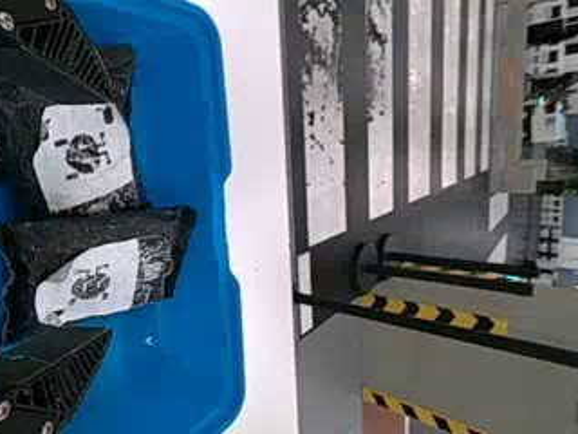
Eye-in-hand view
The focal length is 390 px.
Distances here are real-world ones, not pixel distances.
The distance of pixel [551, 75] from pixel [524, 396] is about 782 centimetres.
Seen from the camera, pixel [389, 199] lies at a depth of 282 centimetres.
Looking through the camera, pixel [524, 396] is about 207 centimetres away.
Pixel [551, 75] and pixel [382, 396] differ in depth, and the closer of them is pixel [382, 396].
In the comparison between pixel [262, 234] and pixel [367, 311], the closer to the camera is pixel [262, 234].
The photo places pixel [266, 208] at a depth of 46 centimetres.
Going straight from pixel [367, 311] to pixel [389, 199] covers 134 centimetres.
